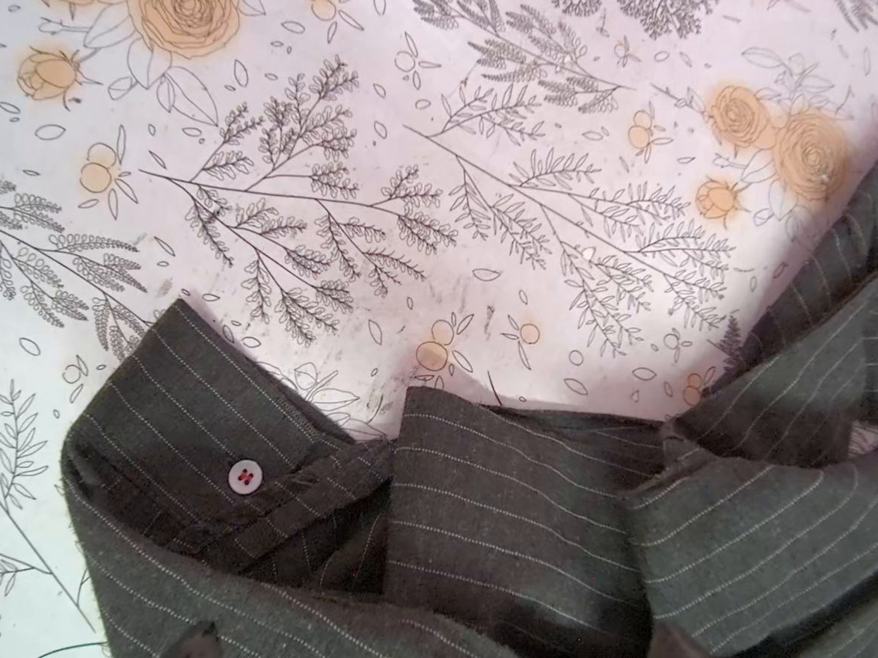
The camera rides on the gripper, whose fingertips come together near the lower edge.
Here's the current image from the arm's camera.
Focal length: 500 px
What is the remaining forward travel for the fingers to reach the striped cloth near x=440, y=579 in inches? 2.1 in
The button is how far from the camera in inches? 7.2 in
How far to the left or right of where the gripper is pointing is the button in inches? 2.7 in left
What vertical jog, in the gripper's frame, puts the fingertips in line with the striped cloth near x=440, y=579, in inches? 1.7 in down
